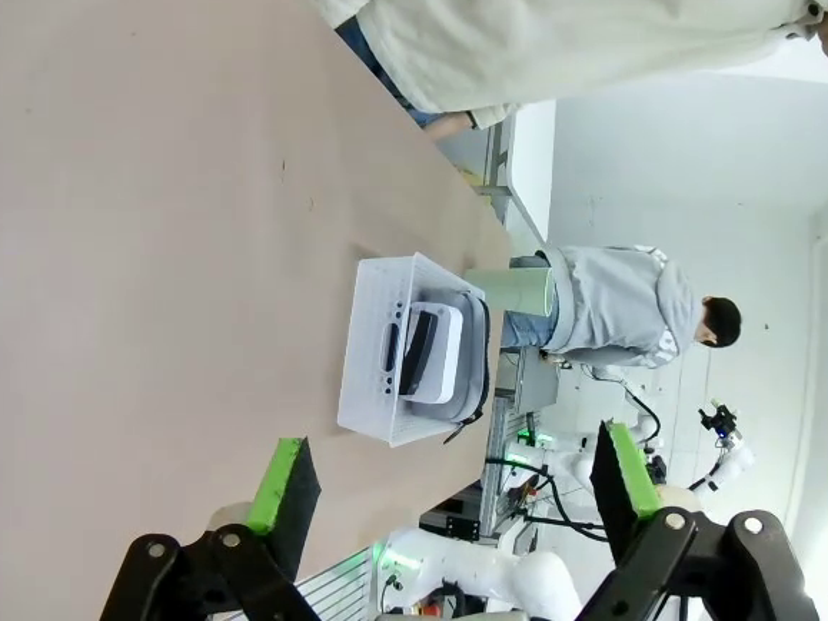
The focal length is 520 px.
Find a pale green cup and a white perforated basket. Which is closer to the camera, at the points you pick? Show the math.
Pale green cup: at (524, 291), depth: about 88.4 cm
White perforated basket: at (391, 284), depth: about 57.4 cm
Depths: 57.4 < 88.4
Answer: white perforated basket
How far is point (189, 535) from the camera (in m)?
0.365
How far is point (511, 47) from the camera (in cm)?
59.6
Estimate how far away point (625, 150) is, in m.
3.287
